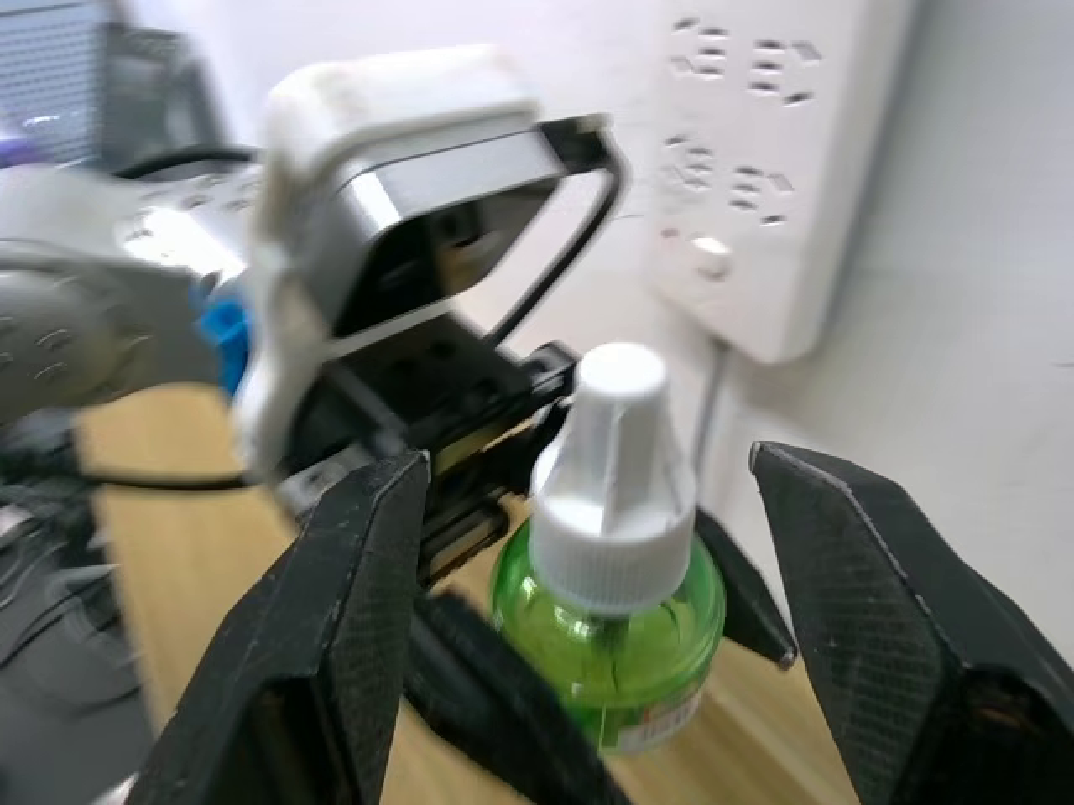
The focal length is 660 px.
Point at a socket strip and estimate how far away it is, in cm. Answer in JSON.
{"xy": [774, 84], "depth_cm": 21.0}
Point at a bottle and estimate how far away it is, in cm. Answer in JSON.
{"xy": [609, 599], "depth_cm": 12.0}
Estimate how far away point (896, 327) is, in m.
0.228
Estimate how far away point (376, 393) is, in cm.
15.2
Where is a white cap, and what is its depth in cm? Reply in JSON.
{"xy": [613, 482], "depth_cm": 10.9}
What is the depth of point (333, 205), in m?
0.107
